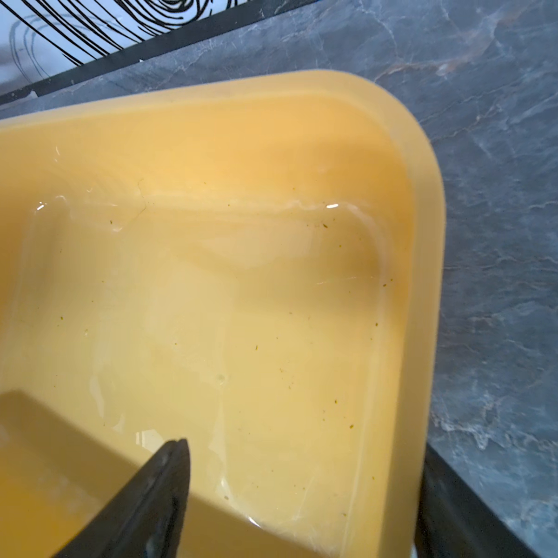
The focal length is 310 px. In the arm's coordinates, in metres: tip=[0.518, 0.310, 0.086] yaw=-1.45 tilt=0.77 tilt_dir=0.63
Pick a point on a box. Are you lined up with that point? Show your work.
Box: at (195, 289)
Where the gripper would land if it went straight down: (353, 412)
Gap right in the image ≈ -0.097 m
Gap up in the image ≈ 0.062 m
Image right, in the arm's axes = (cos(yaw), sin(yaw)) = (cos(-1.45), sin(-1.45)) = (0.121, -0.993)
Image up, in the arm's axes = (-sin(yaw), cos(yaw)) = (0.993, 0.121)
Move = gap right · image right + gap up · image up = -0.097 · (0.121, -0.993) + 0.062 · (0.993, 0.121) = (0.050, 0.104) m
Target = tip + move = (0.518, 0.310) + (0.050, 0.104) = (0.568, 0.414) m
Length of the move = √(0.050² + 0.104²) = 0.115 m
Lined up (within 0.02 m)? 0.115 ≥ 0.02, so no
